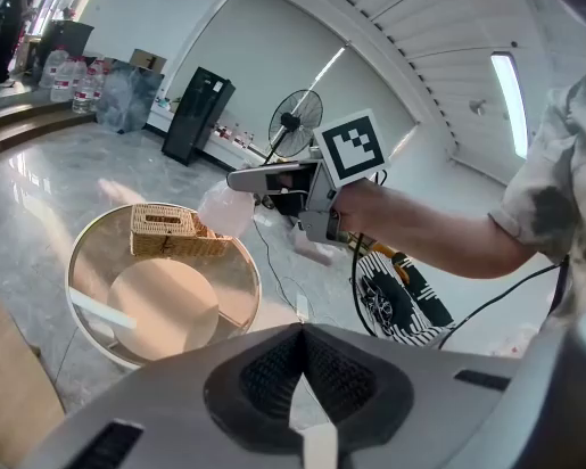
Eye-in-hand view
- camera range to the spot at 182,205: 136.4 centimeters.
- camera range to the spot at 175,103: 185.9 centimeters.
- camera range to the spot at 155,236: 39.1 centimeters.
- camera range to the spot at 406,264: 244.3 centimeters.
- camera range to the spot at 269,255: 161.1 centimeters.
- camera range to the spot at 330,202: 18.3 centimeters.
